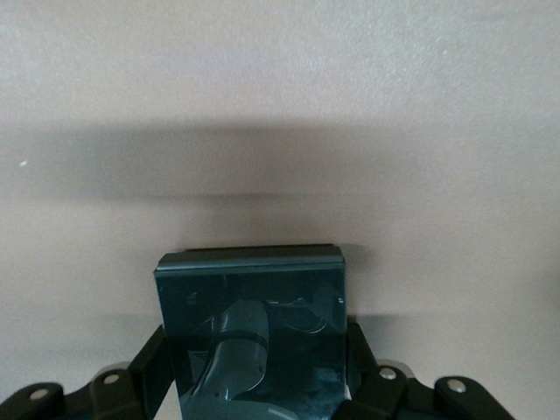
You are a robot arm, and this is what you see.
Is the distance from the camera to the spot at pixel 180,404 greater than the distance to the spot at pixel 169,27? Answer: yes
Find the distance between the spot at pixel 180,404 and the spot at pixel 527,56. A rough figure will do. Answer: 181 millimeters
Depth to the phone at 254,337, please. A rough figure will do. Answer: 127 millimeters
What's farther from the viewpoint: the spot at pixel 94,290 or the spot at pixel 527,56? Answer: the spot at pixel 94,290
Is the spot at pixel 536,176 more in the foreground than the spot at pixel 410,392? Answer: no
